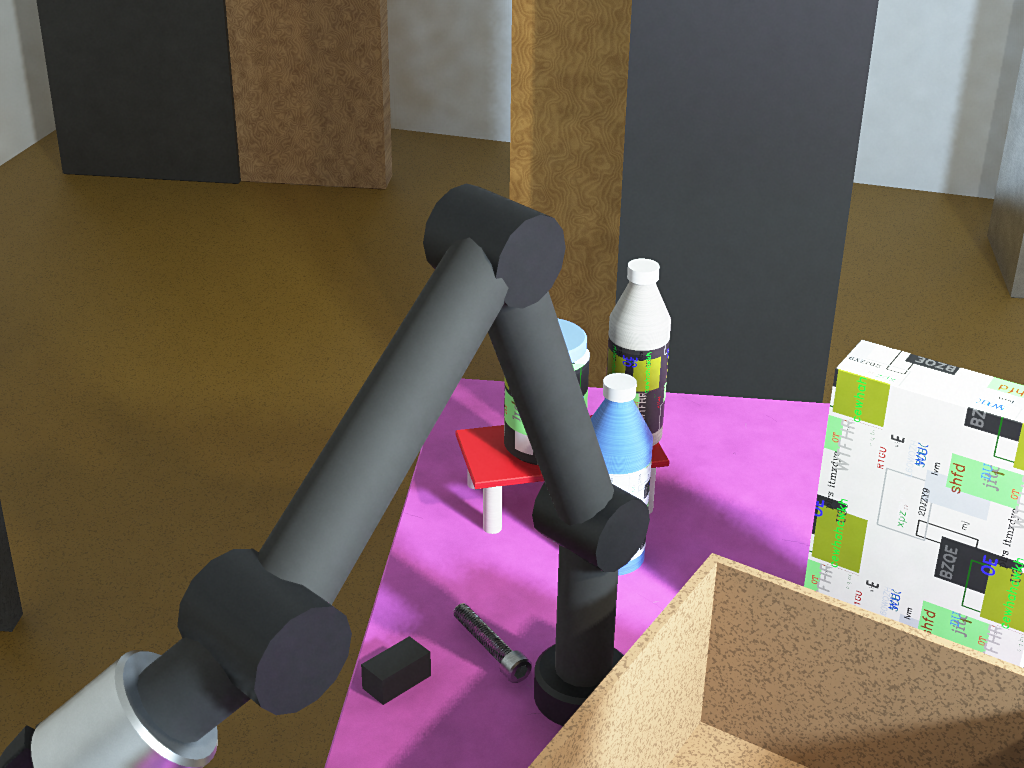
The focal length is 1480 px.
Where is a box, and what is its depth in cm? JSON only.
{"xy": [924, 499], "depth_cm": 114.5}
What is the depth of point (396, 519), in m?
2.811
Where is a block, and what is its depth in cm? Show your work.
Position in the image: (396, 670)
Edge pixels: (364, 689), (428, 650)
Apparent size = sqrt((428 - 364)^2 + (689 - 650)^2) = 75 px
Real size ≈ 6.3 cm
Depth = focal length * real size / apparent size = 1480 * 6.3 / 75 = 124.3 cm
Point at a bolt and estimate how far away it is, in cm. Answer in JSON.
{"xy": [494, 645], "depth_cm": 129.5}
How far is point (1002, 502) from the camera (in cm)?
110.9
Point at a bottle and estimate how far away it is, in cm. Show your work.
Position in the image: (642, 341)
Edge pixels: (608, 349), (668, 353)
Apparent size = sqrt((668 - 608)^2 + (353 - 349)^2) = 60 px
Real size ≈ 5.8 cm
Depth = focal length * real size / apparent size = 1480 * 5.8 / 60 = 143.1 cm
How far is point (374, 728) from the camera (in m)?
1.230
